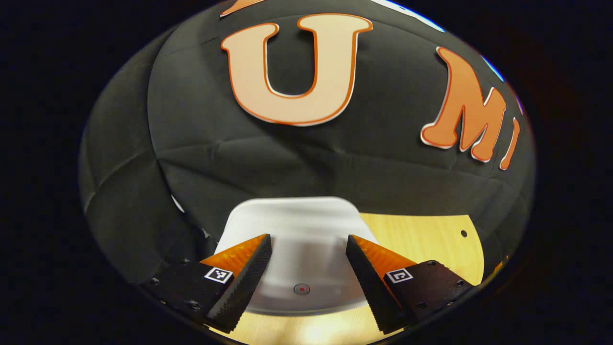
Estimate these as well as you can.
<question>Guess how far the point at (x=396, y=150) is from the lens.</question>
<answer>Approximately 29.8 cm.</answer>
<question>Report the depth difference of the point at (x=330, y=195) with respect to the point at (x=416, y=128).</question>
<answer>Approximately 21.3 cm.</answer>
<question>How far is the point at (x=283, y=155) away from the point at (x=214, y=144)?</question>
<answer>Approximately 20.4 cm.</answer>
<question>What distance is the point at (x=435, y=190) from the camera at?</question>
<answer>Approximately 36.9 cm.</answer>
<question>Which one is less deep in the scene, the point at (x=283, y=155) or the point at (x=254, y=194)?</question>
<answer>The point at (x=283, y=155).</answer>
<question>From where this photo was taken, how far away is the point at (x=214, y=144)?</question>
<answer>Approximately 36.8 cm.</answer>
